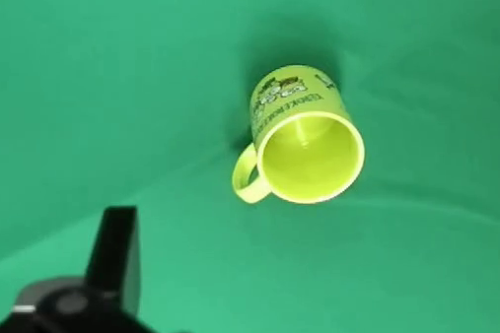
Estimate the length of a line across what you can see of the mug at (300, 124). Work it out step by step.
Actual size ≈ 12.0 cm
Edges: (297, 203), (303, 65)
Size in pixels = √((303 - 297)² + (203 - 65)²) = 138 px
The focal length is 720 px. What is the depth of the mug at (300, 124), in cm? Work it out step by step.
Depth = focal length × actual size / size in pixels = 720 × 12.0 / 138 = 62.6 cm
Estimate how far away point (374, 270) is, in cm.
76.4
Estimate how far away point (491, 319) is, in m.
0.801
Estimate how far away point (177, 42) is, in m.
0.631
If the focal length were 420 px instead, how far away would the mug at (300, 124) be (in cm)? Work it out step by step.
Depth = focal length × actual size / size in pixels = 420 × 12.0 / 138 = 36.5 cm
